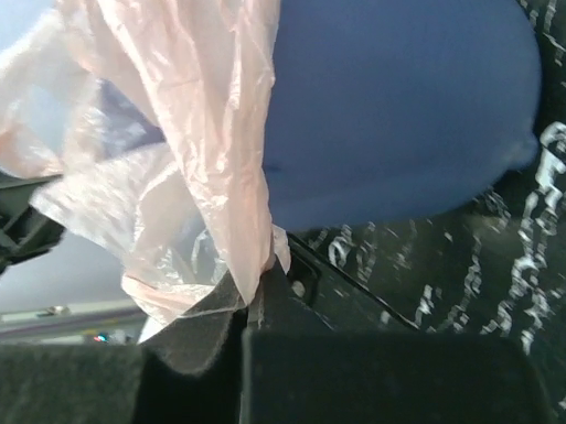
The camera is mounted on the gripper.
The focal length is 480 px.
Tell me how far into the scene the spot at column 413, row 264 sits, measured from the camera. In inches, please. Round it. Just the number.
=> 19
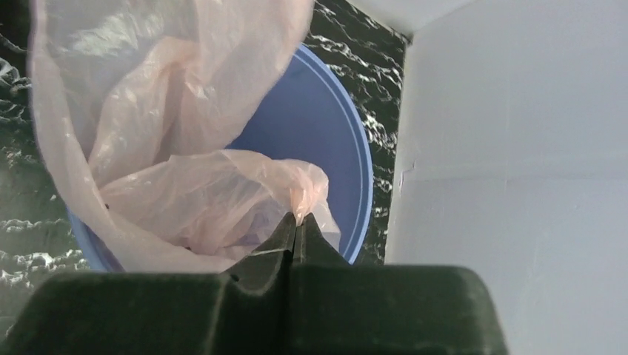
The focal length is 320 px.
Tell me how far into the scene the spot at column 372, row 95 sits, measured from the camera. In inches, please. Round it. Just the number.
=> 29
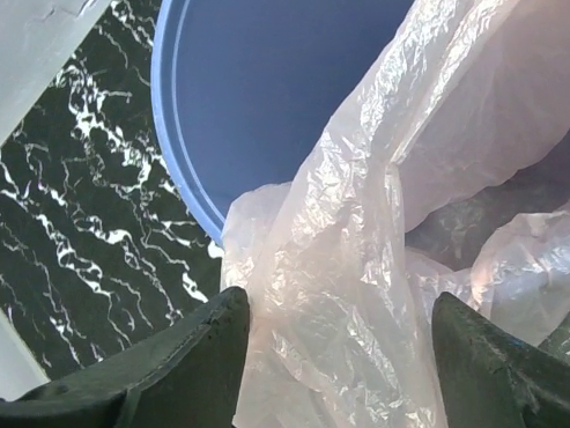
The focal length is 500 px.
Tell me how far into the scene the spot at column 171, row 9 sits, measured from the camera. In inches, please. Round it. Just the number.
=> 10
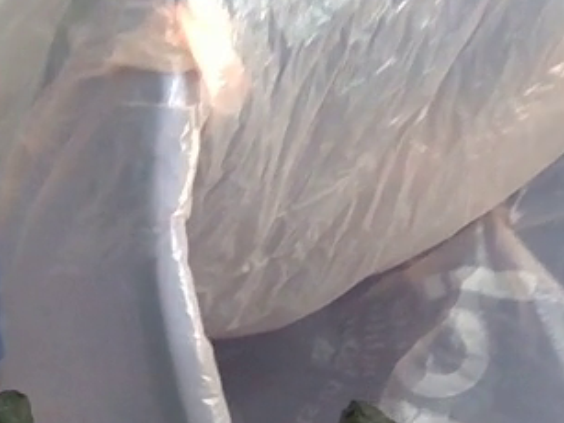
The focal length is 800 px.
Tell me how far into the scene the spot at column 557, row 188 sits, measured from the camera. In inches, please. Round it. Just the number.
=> 14
